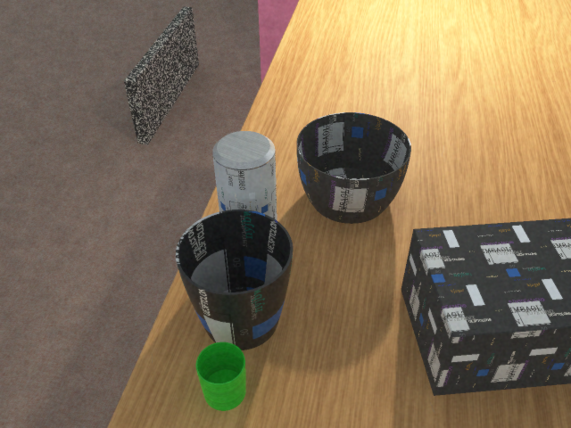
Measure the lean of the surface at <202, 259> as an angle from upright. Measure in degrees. 8
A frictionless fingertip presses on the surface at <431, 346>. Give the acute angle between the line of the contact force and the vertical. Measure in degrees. 90
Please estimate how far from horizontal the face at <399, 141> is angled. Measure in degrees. 87
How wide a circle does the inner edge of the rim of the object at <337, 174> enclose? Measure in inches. 4.5
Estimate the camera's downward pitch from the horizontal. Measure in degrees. 43
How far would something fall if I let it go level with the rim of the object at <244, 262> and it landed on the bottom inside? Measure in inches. 3.4
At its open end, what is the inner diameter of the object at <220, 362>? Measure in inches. 1.4
